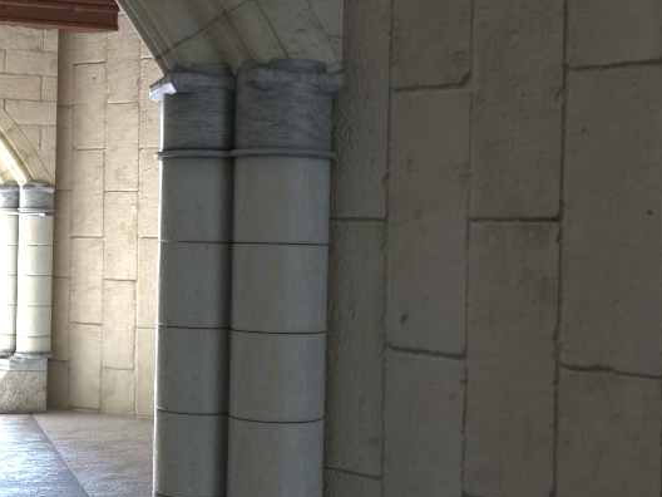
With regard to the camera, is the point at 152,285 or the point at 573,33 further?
the point at 152,285

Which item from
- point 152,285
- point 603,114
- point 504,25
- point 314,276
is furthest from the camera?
point 152,285

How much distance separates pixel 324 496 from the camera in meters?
3.06

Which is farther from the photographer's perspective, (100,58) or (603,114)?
(100,58)

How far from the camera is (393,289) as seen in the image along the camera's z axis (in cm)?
292

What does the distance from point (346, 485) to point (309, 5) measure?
4.20 ft

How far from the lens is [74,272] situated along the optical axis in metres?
8.54

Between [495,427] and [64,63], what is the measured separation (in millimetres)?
6657

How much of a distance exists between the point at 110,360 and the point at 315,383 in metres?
5.73

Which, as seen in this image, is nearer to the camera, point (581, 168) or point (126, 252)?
point (581, 168)

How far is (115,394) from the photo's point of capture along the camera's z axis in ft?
27.5

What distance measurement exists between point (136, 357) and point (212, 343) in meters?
5.48

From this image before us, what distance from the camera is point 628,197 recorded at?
2.52m

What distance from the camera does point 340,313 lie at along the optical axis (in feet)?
9.96

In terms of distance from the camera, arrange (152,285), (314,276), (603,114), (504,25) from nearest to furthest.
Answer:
(603,114) → (504,25) → (314,276) → (152,285)

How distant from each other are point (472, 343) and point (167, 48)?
1.12m

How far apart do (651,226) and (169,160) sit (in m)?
1.26

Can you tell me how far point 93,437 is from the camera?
288 inches

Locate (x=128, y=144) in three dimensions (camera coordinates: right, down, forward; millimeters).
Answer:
(-1537, -787, 8354)

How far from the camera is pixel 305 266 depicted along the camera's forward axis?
2897mm

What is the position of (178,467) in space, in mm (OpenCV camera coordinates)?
(-411, 593, 2971)

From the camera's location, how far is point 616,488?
8.27 feet

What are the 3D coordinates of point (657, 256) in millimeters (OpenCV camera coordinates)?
(698, 19, 2475)
